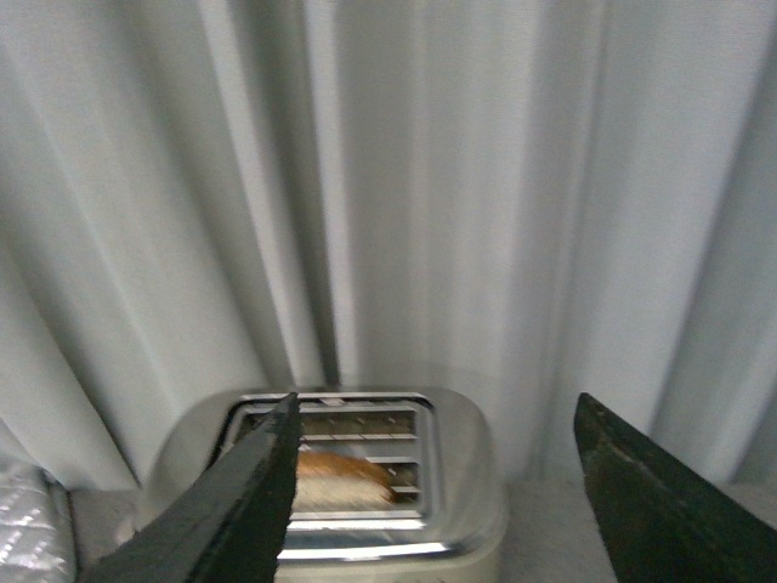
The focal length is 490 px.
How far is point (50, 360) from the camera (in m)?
0.473
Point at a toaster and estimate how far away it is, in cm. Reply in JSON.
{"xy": [469, 467], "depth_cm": 34.0}
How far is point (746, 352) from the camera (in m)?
0.471
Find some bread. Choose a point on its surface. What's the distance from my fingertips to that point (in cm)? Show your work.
Where the fingertips would meet: pixel (427, 406), depth: about 10.0 cm
Bread: pixel (339, 479), depth: about 30.4 cm
Ahead = object depth - fingertip depth = 30.4 - 10.0 = 20.4 cm
Right of the fingertips: about -3.9 cm
Down from the fingertips: about 9.2 cm
Distance = sqrt(ahead^2 + right^2 + down^2) = sqrt(20.4^2 + (-3.9)^2 + 9.2^2) = 22.7 cm
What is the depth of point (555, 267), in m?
0.441
